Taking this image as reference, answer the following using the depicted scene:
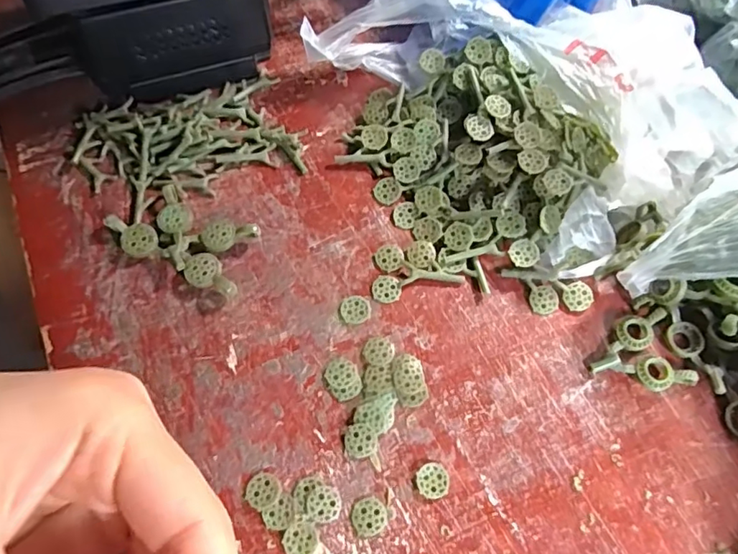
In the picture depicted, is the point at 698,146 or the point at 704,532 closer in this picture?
the point at 704,532

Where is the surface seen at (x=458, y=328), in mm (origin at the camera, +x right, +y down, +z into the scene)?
(36, 20, 212)

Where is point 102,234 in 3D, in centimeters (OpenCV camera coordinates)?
(-10.9, -1.7, 21.7)

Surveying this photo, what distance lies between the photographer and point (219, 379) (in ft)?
0.647

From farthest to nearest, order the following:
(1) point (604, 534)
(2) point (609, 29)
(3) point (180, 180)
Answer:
(3) point (180, 180), (2) point (609, 29), (1) point (604, 534)

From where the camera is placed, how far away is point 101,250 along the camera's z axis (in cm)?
21.5

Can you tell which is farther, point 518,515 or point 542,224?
point 542,224

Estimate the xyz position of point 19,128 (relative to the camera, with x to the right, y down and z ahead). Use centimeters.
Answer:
(-15.4, -6.5, 23.5)

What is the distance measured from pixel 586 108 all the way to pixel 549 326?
0.084 meters

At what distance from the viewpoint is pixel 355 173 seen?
238 mm

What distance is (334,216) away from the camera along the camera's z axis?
0.749 ft

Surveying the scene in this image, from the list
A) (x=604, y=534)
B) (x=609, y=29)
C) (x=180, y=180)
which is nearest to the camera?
(x=604, y=534)

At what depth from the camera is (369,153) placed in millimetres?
237

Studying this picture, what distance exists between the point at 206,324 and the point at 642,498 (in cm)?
17.2

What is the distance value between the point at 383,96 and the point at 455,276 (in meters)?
0.095

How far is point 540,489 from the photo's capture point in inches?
7.45

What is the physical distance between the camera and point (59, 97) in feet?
0.786

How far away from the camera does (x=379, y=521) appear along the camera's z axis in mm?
180

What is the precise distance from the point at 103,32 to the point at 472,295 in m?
0.181

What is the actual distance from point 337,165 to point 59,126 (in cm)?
12.4

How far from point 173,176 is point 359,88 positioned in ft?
0.319

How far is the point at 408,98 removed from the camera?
0.816ft
